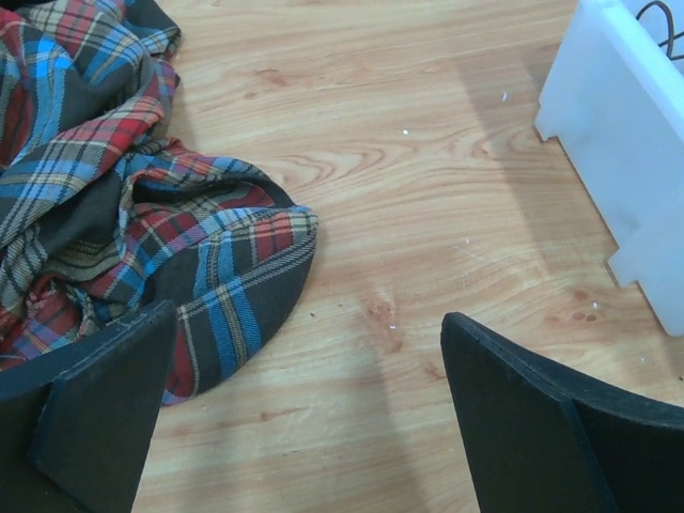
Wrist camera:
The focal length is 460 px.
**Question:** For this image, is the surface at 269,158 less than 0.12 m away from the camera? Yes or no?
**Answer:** no

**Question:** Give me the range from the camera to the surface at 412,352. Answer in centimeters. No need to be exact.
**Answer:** About 21 cm from the camera.

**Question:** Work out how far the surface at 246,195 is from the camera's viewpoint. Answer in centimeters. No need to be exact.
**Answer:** The depth is 23 cm.

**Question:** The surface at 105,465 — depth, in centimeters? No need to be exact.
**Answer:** Somewhere near 10 cm.

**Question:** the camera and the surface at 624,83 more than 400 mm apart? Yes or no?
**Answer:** no

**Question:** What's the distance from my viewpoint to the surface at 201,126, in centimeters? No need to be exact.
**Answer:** I'd say 28 cm.

